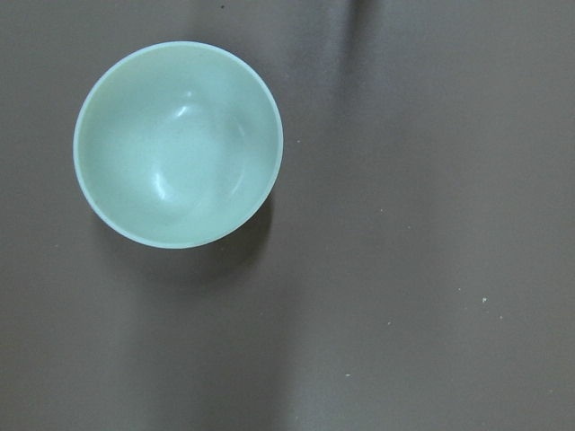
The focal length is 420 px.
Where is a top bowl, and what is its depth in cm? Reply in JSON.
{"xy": [178, 138], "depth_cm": 32.0}
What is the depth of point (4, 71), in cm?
33.0
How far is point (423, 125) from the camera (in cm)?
32.2
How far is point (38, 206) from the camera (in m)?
0.320
